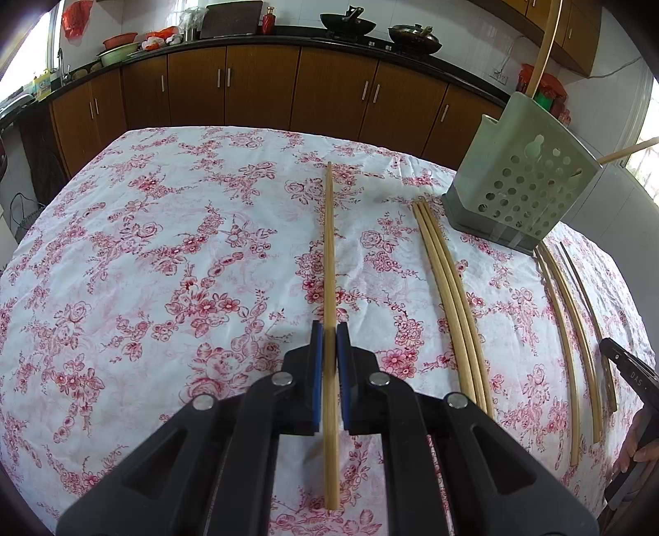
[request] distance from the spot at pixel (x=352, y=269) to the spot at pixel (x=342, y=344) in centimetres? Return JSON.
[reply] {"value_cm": 6.9}
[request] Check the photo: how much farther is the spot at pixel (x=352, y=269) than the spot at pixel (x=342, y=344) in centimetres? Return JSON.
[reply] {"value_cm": 6.1}
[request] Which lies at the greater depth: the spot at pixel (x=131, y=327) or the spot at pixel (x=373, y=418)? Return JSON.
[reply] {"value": "spot at pixel (x=131, y=327)"}
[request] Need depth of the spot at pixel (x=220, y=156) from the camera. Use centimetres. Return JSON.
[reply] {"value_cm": 21.7}
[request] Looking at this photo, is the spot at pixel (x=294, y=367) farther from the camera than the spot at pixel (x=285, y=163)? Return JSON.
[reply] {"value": false}
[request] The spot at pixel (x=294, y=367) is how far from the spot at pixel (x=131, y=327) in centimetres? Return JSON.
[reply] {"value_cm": 9.7}
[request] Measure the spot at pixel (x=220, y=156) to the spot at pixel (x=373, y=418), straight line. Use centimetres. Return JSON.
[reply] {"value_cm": 24.8}
